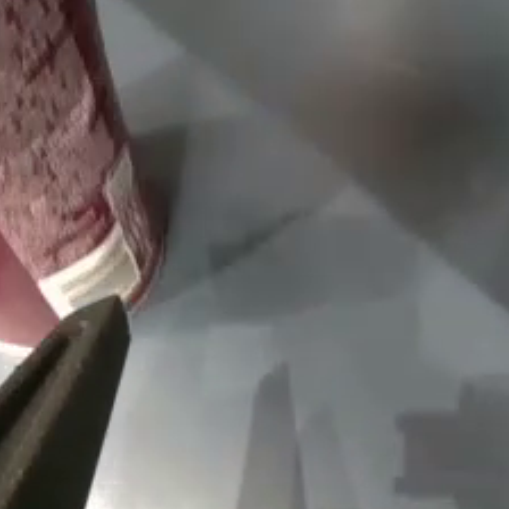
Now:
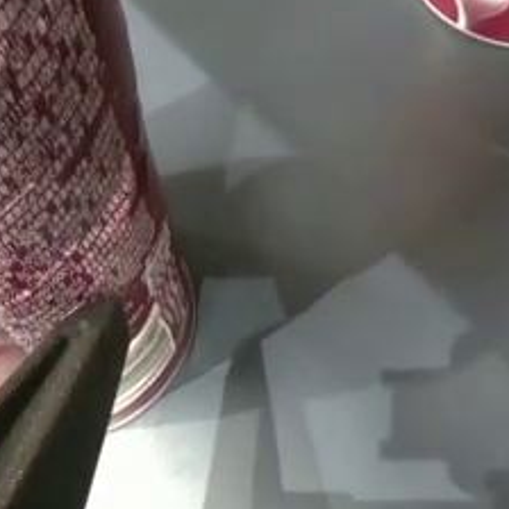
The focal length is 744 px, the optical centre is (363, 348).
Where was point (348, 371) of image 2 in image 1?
[302, 293]
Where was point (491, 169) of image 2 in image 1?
[426, 121]
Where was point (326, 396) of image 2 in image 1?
[283, 314]
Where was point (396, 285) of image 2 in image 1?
[343, 220]
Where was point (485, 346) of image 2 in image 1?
[423, 269]
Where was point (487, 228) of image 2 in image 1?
[423, 170]
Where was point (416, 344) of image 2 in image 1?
[362, 269]
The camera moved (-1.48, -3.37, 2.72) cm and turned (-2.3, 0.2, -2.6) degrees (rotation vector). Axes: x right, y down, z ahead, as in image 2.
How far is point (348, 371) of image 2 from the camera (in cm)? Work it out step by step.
Same point in image 1: (302, 293)
Lens distortion: small
With the camera's turn undone = (302, 293) rotated by (2.3, -0.2, 2.6) degrees = (302, 260)
Disparity in y = 260 - 371 = -111 px
Pixels from centre = 260 - 348 = -88 px
Depth = (focal length * move down - pixels from centre * move ahead) / disparity = (744 * (-3.37) - (-88) * 2.72) / (-111) = (-2507.28 - (-239.36)) / (-111) = -2267.92 / (-111) = 20.4 cm
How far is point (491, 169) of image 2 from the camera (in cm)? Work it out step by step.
Same point in image 1: (426, 121)
Lens distortion: small
With the camera's turn undone = (426, 121) rotated by (2.3, -0.2, 2.6) degrees = (435, 91)
Disparity in y = 91 - 169 = -78 px
Pixels from centre = 91 - 348 = -257 px
Depth = (focal length * move down - pixels from centre * move ahead) / disparity = (744 * (-3.37) - (-257) * 2.72) / (-78) = (-2507.28 - (-699.04)) / (-78) = -1808.24 / (-78) = 23.2 cm
